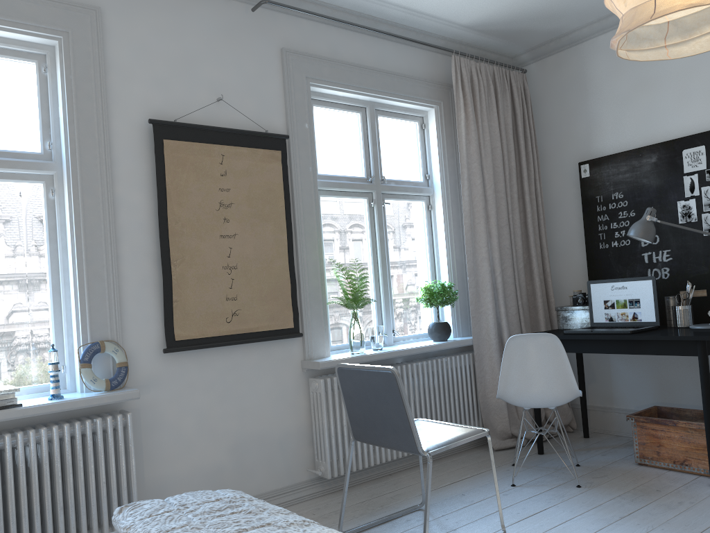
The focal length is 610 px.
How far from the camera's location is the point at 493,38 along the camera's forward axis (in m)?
4.32

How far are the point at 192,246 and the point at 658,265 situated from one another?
114 inches

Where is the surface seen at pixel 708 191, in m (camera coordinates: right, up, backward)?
(2.11, 0.51, -3.68)

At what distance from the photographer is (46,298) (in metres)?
2.79

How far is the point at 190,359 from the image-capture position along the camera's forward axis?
3.06 meters

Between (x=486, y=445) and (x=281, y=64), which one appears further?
(x=486, y=445)

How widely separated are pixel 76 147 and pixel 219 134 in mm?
711

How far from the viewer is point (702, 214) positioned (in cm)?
371

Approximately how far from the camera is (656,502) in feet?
9.59

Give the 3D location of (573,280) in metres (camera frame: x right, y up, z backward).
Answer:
(1.59, -0.02, -4.48)

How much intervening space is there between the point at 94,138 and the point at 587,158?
3228mm

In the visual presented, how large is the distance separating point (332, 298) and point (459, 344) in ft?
2.93

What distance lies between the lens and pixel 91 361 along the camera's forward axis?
2.76 metres

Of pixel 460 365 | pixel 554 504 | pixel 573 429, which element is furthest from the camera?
pixel 573 429

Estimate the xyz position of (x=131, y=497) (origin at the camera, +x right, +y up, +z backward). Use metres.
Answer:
(-0.99, -0.98, -2.74)

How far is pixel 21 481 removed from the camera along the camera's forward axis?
2447mm

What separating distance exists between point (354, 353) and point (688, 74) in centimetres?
267

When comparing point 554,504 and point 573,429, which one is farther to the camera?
point 573,429

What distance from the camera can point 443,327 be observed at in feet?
13.1

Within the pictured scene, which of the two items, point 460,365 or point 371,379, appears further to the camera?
point 460,365

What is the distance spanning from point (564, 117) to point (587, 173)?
0.49 m

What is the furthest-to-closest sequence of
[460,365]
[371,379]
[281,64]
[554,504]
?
[460,365], [281,64], [554,504], [371,379]

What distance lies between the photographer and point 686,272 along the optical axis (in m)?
3.79
